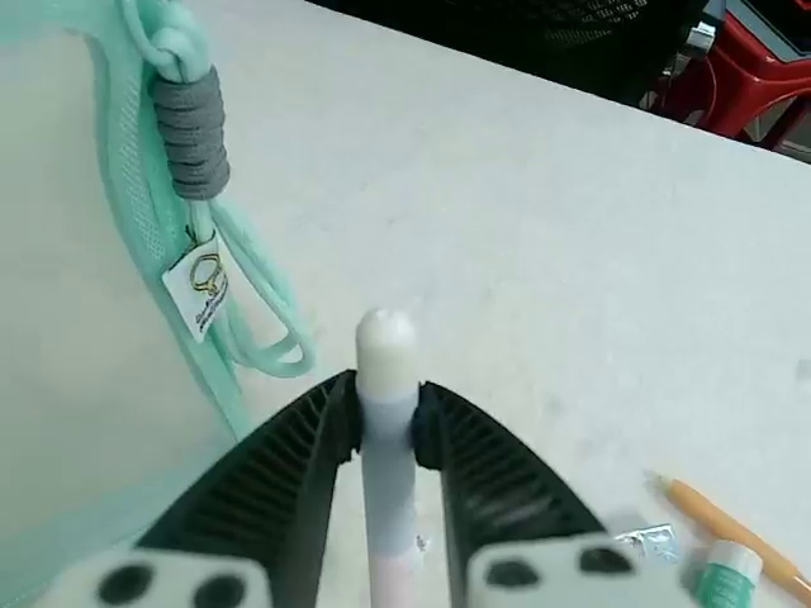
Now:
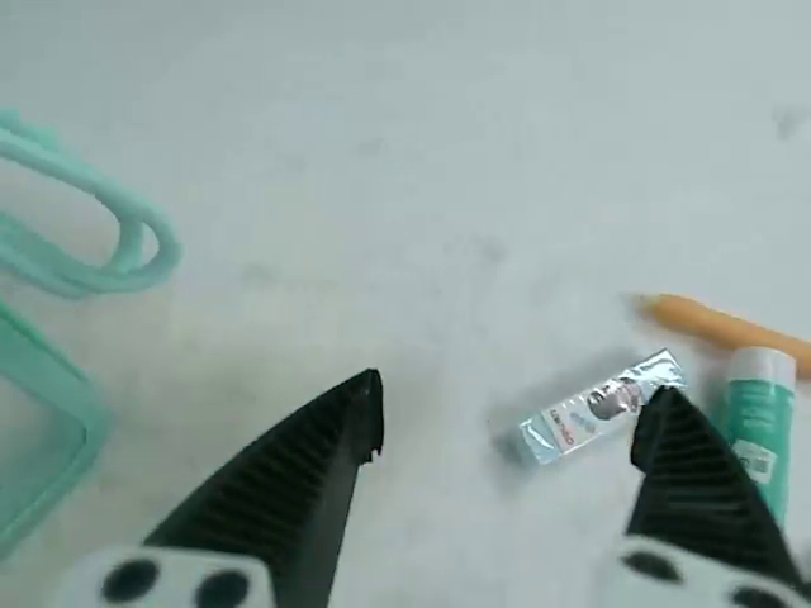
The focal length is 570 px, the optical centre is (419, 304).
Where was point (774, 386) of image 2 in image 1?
[743, 578]
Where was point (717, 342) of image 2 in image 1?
[709, 529]
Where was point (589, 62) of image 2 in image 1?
[663, 275]
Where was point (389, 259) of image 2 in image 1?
[478, 389]
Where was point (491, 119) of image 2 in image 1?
[577, 300]
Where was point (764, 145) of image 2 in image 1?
[783, 380]
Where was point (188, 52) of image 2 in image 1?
[367, 185]
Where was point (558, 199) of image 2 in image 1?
[614, 378]
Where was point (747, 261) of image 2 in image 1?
[747, 471]
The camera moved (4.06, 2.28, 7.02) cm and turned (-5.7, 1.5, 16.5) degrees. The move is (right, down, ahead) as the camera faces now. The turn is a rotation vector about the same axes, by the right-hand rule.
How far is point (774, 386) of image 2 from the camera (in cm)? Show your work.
In image 1: (743, 578)
Lens distortion: small
With the camera's turn undone = (743, 578) rotated by (5.7, -1.5, -16.5) degrees = (767, 414)
Parallax in y = 414 - 386 = 28 px
Pixels from centre = 414 - 304 = 110 px
Depth = (focal length · move down - pixels from centre · move ahead) / parallax = (570 · 2.28 - 110 · 7.02) / 28 = (1299.6 - 772.2) / 28 = 527.4 / 28 = 18.8 cm
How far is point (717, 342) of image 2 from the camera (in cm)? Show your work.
In image 1: (709, 529)
Lens distortion: small
With the camera's turn undone = (709, 529) rotated by (5.7, -1.5, -16.5) degrees = (725, 379)
Parallax in y = 379 - 342 = 37 px
Pixels from centre = 379 - 304 = 75 px
Depth = (focal length · move down - pixels from centre · move ahead) / parallax = (570 · 2.28 - 75 · 7.02) / 37 = (1299.6 - 526.5) / 37 = 773.1 / 37 = 20.9 cm
